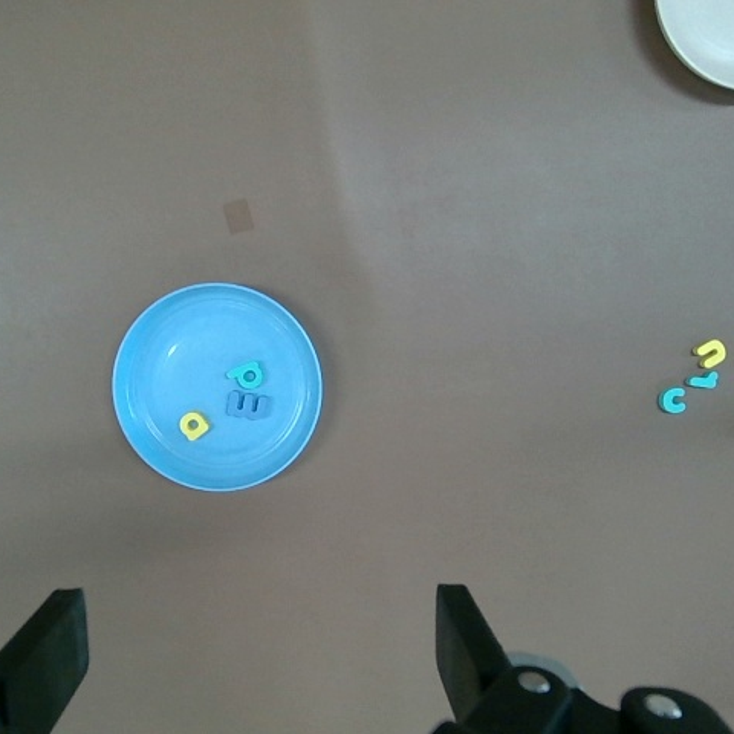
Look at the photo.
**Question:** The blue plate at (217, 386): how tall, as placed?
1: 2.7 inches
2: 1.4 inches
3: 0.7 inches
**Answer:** 3

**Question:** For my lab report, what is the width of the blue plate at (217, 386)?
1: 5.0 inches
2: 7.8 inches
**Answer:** 2

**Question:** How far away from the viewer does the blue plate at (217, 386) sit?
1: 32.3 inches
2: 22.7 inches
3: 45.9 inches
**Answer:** 2

